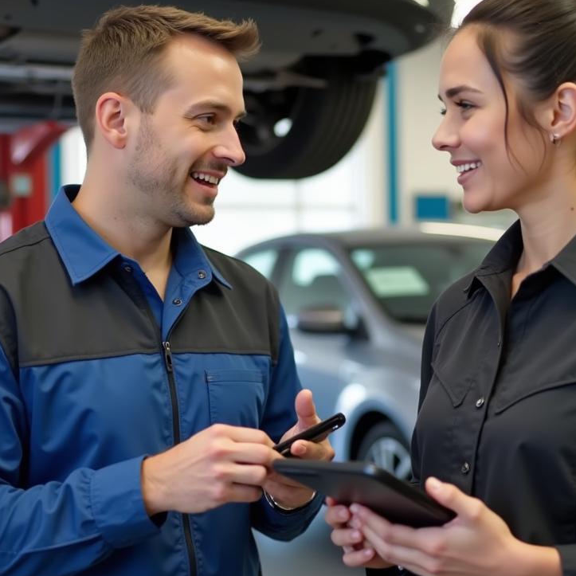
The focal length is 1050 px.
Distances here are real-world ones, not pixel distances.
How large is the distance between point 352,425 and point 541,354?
2.71 metres

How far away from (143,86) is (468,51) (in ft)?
1.60

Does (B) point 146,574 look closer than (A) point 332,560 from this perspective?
Yes

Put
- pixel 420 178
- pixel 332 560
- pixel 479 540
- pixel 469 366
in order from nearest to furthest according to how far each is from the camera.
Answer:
1. pixel 479 540
2. pixel 469 366
3. pixel 332 560
4. pixel 420 178

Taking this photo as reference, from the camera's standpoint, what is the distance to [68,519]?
1304mm

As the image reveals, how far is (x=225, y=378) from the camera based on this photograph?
1511 mm

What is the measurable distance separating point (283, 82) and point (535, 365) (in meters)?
2.25

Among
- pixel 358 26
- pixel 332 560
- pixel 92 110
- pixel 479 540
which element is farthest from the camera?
pixel 332 560

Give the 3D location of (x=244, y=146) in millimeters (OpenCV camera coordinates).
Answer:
(-154, -509, 3767)

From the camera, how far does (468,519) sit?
1094 mm

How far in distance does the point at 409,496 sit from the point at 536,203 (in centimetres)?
47

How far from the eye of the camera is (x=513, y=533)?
47.5 inches

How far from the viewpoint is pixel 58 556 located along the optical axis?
1.30 m

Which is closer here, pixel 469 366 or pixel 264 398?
pixel 469 366

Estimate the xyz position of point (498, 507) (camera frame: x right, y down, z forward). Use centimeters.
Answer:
(25, 26, 122)

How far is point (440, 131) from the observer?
137 centimetres

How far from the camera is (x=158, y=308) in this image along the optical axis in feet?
5.00

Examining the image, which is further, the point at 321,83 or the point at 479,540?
the point at 321,83

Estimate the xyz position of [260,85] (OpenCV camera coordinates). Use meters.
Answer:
(-0.09, -0.65, 3.39)

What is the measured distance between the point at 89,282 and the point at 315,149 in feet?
7.17

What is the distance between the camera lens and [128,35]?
5.12 ft

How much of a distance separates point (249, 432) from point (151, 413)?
220 millimetres

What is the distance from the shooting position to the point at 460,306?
1.46m
